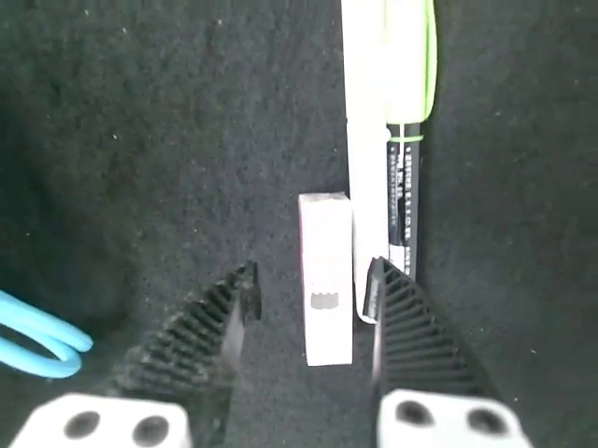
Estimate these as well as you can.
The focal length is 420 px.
the white pen near column 364, row 140 camera distance = 0.133 m
the eraser near column 324, row 281 vs the spot at column 297, row 418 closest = the eraser near column 324, row 281
range the white pen near column 364, row 140 to the green-and-black pen near column 408, row 188 = 0.021 m
real distance the eraser near column 324, row 281 to the spot at column 580, row 57 = 0.106 m
depth reading for the green-and-black pen near column 408, row 188 = 0.135 m
distance the spot at column 297, row 418 to the spot at column 325, row 21 = 0.149 m
